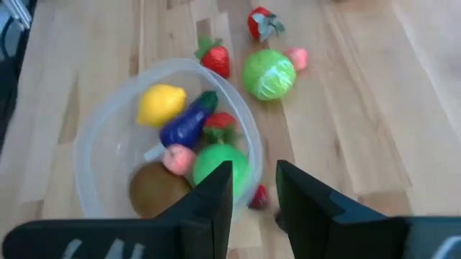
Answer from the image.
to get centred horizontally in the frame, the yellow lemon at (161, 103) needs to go right.
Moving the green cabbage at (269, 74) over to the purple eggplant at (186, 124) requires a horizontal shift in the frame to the left.
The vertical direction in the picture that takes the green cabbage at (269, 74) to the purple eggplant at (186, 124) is down.
